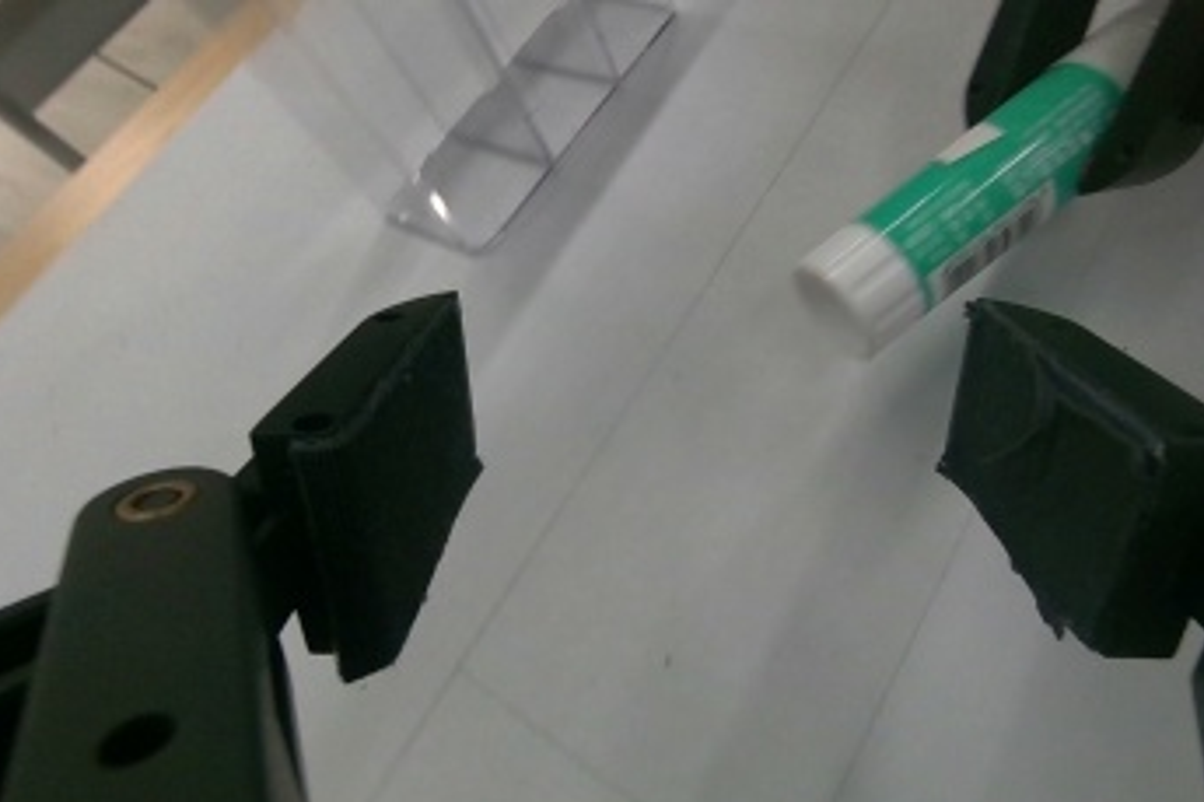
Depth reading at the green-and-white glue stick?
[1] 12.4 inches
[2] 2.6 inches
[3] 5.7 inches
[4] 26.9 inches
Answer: 3
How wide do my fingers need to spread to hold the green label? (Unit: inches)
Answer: 0.8 inches
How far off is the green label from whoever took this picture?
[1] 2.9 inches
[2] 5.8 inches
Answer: 2
